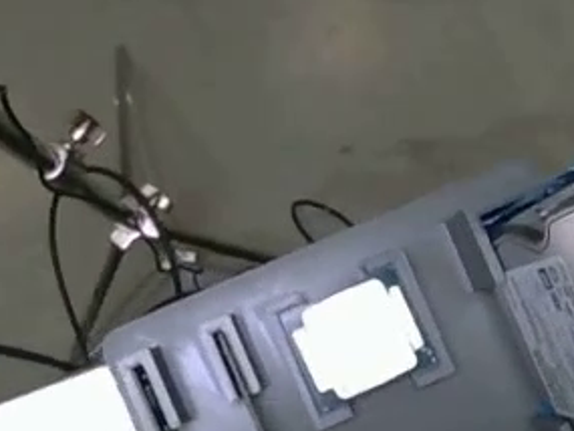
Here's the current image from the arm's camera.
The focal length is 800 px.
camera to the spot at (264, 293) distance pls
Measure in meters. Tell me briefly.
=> 0.35 metres.
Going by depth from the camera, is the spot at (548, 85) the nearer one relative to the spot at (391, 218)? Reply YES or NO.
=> NO.
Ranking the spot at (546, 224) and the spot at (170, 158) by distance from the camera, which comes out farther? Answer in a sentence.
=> The spot at (170, 158) is more distant.
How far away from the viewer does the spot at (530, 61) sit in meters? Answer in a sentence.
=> I'd estimate 1.28 metres.
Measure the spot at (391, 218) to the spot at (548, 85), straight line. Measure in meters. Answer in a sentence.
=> That's roughly 1.01 metres.
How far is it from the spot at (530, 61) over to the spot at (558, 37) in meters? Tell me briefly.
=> ~0.06 metres
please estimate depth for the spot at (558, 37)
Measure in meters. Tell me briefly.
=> Close to 1.29 metres.
